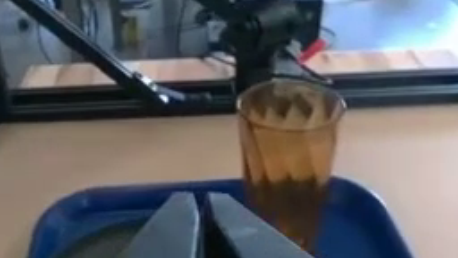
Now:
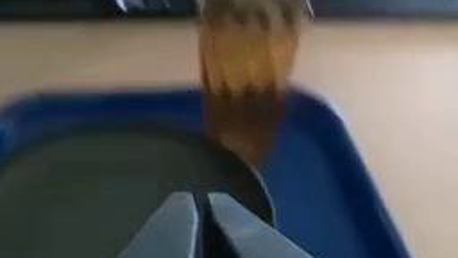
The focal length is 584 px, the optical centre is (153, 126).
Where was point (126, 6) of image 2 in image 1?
[169, 101]
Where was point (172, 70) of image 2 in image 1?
[216, 165]
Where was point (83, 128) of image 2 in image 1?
[132, 224]
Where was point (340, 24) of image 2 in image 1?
[379, 109]
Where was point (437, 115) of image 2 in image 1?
out of view
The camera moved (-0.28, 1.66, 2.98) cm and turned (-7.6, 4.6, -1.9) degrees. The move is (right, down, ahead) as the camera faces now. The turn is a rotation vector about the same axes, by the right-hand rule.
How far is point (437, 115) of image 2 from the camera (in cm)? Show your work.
Same point in image 1: out of view, so can't triangulate
Estimated depth: about 62.0 cm
